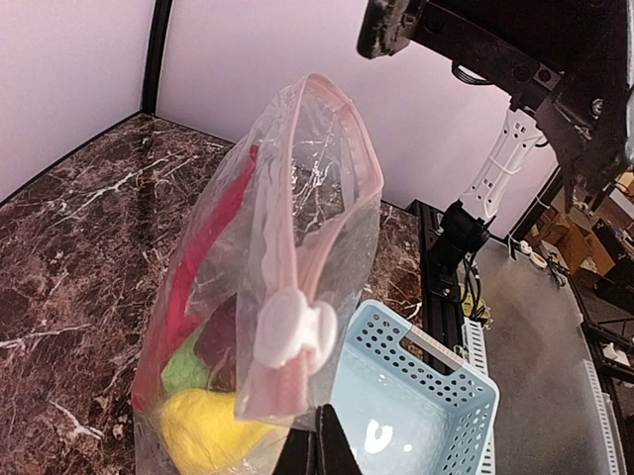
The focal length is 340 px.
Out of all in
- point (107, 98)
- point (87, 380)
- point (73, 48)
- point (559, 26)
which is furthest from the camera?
point (107, 98)

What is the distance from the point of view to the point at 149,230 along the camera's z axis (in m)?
0.472

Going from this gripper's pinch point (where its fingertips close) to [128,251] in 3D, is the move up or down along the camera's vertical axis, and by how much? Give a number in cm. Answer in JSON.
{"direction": "up", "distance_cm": 3.6}

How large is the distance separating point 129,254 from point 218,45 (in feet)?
1.717

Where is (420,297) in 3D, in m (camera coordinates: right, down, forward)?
(0.190, 0.099, 0.549)

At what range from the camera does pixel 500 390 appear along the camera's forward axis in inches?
17.37

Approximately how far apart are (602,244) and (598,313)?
0.751m

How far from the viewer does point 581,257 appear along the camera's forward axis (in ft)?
8.009

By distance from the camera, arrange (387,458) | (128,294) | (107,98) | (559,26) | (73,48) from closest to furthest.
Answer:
(559,26) < (387,458) < (128,294) < (73,48) < (107,98)

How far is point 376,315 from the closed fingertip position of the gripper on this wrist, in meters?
0.312

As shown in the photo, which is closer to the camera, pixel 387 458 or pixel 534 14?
pixel 534 14

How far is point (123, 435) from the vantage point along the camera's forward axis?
265mm

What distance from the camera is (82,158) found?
1.758ft

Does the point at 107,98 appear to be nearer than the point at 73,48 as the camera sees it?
No

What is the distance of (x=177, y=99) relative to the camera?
76.9 cm

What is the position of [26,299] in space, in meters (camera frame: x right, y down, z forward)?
(-0.353, 0.075, 0.318)

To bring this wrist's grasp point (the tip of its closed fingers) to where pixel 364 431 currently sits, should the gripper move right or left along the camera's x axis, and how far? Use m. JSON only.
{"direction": "right", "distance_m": 0.062}

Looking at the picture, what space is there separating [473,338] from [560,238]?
3140 mm

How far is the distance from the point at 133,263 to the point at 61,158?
32.1 cm

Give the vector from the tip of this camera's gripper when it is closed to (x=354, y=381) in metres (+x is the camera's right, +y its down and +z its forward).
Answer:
(0.054, 0.122, 0.301)

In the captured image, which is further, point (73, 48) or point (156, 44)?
point (156, 44)

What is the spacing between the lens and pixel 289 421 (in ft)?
0.262

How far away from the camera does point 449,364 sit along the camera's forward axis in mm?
363

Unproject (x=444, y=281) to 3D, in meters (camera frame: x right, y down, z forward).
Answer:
(0.243, 0.076, 0.573)

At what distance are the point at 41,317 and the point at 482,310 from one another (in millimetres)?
697

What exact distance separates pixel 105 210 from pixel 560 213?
3.424m

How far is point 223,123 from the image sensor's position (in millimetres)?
783
